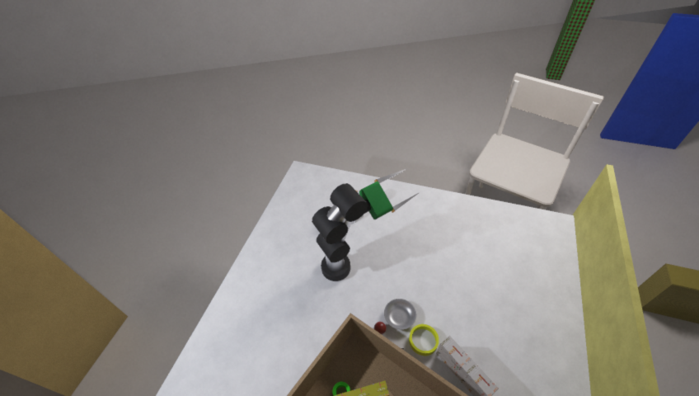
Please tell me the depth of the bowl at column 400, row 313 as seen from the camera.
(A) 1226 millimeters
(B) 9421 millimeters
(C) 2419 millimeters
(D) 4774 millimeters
(A)
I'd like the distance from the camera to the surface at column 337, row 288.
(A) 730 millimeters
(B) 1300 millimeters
(B)
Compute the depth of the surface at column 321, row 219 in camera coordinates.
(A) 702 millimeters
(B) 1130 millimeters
(B)
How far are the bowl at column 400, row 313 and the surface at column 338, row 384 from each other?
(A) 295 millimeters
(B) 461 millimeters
(A)
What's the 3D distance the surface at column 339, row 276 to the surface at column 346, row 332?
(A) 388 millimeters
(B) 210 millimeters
(B)
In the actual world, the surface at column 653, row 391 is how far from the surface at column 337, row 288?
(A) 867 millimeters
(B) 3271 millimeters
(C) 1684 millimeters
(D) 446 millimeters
(A)
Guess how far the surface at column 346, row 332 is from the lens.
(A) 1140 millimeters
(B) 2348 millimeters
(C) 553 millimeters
(A)
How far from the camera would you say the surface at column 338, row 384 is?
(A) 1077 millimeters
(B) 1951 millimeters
(A)
